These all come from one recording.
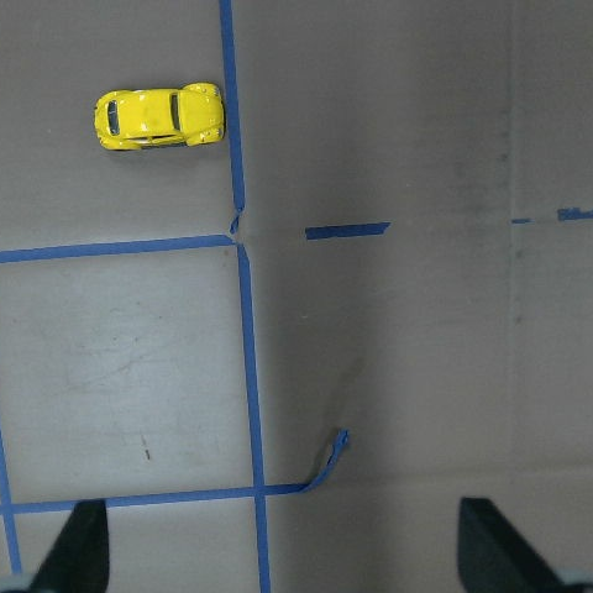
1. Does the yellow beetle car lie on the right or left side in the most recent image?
left
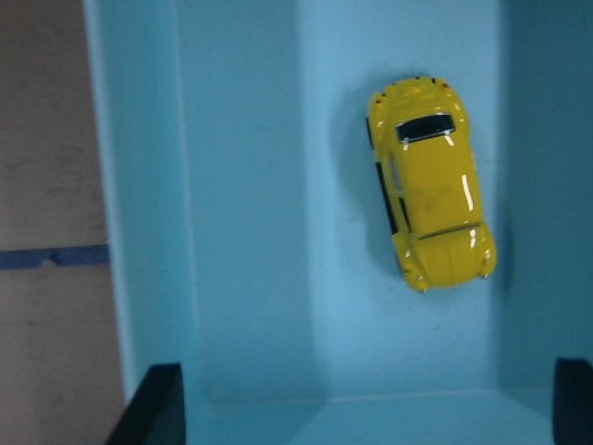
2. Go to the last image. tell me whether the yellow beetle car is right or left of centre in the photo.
right
